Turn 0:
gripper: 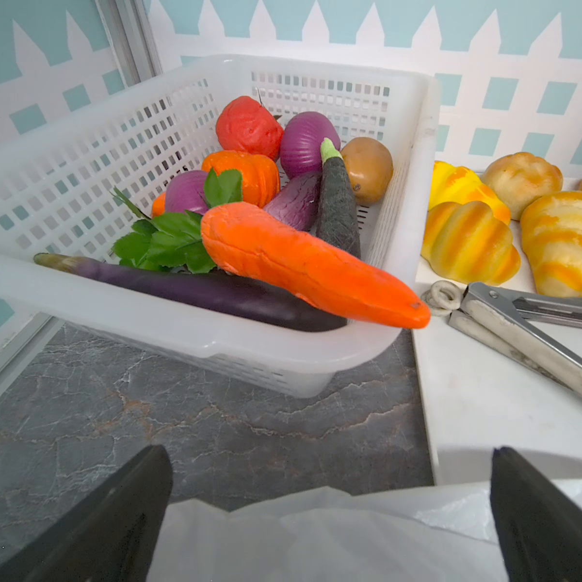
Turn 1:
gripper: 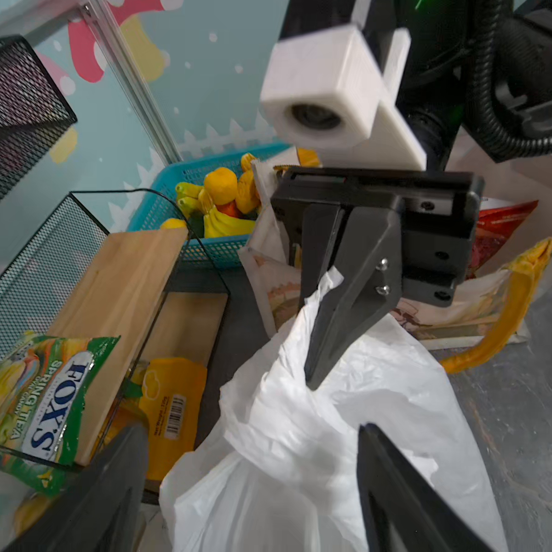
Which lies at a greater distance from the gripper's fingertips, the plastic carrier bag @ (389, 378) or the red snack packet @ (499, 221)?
the red snack packet
